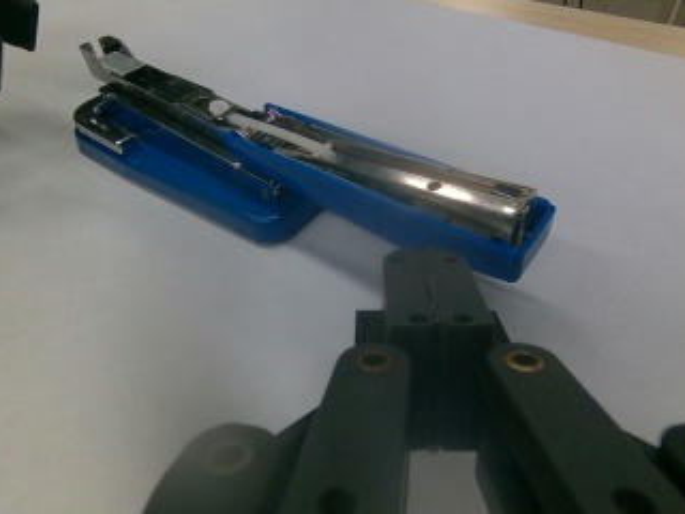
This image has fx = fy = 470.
Judging by depth only, is the point at 362,333 nearer to the viewer than the point at 56,121? True or false?
True
Judging by depth only, is the point at 307,138 nearer to the viewer than the point at 521,155? True or false?
True
Judging by depth only, is the point at 463,93 nearer to the viewer than the point at 559,285? True or false?
False
